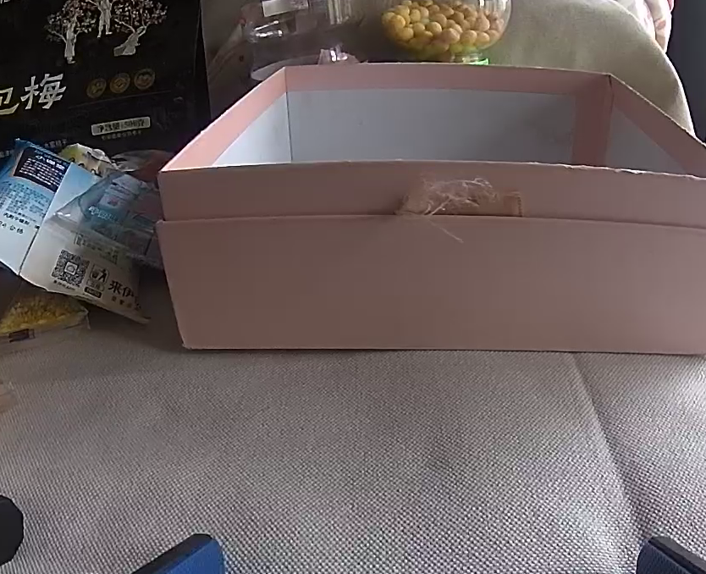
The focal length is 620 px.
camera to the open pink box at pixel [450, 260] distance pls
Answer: Estimated at 202mm.
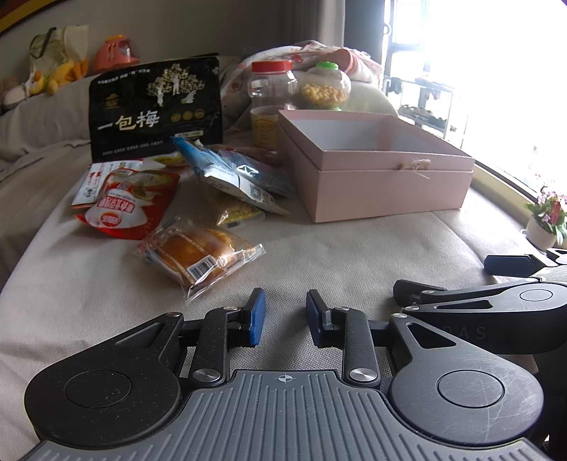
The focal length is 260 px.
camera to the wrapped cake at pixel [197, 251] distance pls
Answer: Estimated at 171mm.
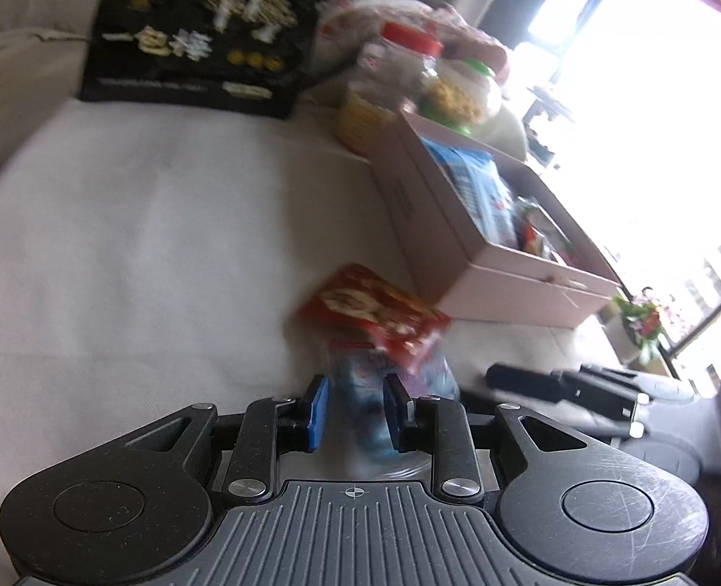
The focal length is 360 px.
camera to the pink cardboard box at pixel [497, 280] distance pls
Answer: Estimated at 226mm.
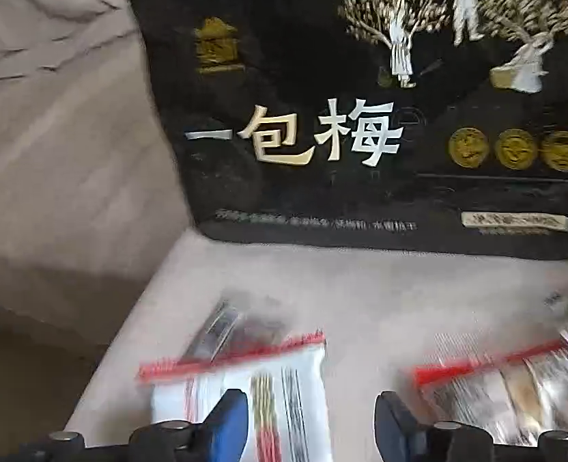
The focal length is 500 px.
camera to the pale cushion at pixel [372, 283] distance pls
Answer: Estimated at 244mm.
